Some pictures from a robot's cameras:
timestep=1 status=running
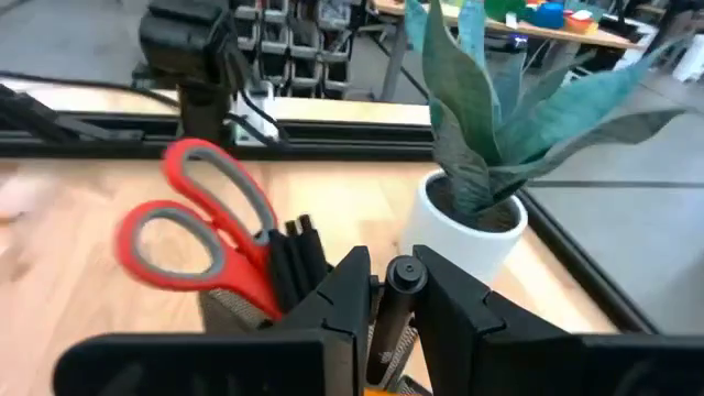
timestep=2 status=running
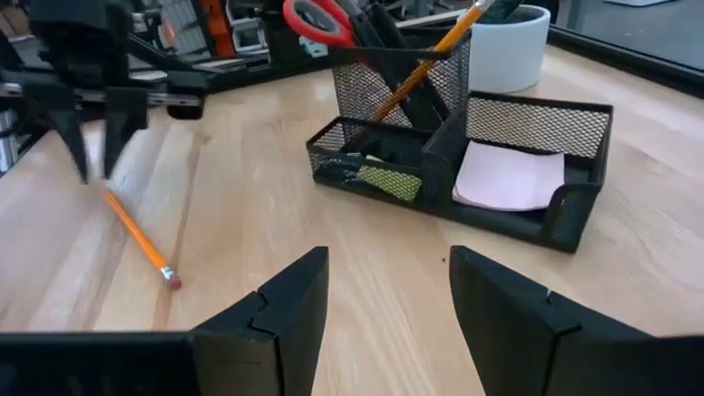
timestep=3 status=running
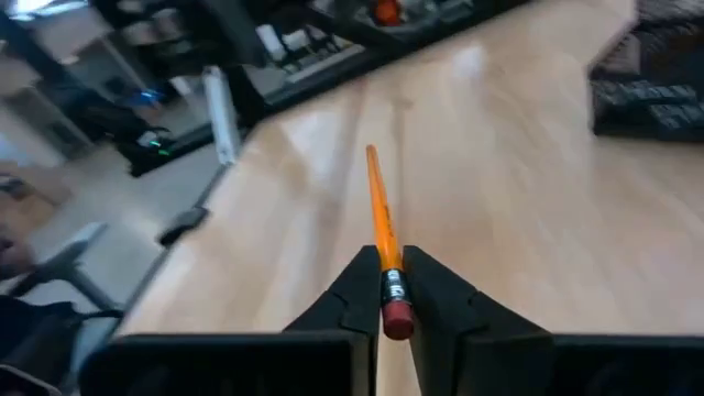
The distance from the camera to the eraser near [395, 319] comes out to 0.073 m.
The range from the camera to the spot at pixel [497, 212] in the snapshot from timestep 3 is 0.188 m.
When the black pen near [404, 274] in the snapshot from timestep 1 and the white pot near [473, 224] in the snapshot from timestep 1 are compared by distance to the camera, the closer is the black pen.
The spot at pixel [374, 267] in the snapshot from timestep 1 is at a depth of 0.328 m.
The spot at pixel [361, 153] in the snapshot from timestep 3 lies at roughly 0.313 m from the camera.
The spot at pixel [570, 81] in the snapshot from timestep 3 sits 0.251 m from the camera.
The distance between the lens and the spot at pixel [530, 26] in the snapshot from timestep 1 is 1.994 m.
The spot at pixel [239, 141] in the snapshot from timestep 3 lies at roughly 0.488 m from the camera.
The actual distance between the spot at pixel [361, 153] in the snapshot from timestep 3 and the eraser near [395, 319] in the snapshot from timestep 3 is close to 0.249 m.
